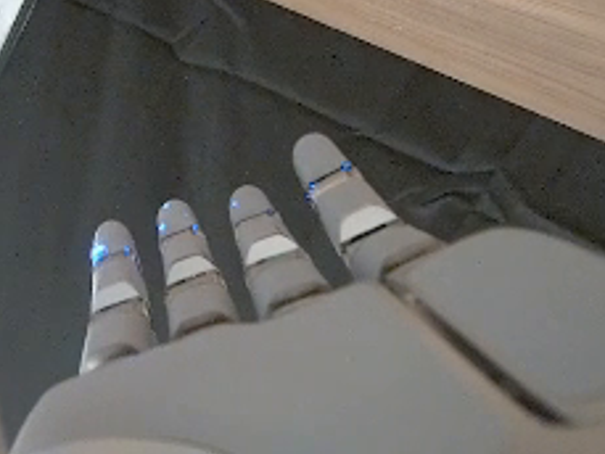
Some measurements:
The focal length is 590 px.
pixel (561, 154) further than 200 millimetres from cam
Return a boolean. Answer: true
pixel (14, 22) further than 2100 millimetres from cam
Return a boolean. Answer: false
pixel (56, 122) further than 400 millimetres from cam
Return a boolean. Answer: true
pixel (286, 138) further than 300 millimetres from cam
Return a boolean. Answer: true
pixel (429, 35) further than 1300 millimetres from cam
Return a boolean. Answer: false
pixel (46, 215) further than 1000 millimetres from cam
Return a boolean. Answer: false
